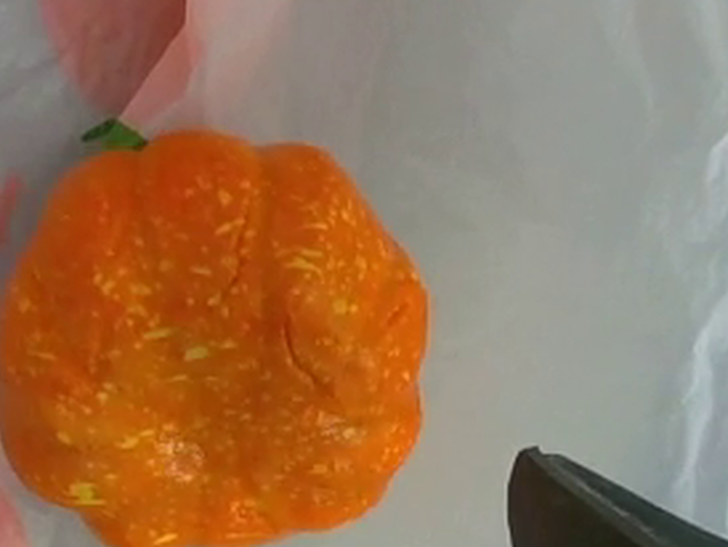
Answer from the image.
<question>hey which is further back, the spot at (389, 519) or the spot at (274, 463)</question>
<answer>the spot at (389, 519)</answer>
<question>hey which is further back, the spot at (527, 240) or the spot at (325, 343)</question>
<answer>the spot at (527, 240)</answer>
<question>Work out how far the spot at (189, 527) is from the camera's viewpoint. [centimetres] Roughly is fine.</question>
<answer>Around 18 centimetres.</answer>
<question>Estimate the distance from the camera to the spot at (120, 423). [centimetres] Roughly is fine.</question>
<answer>Roughly 17 centimetres.</answer>
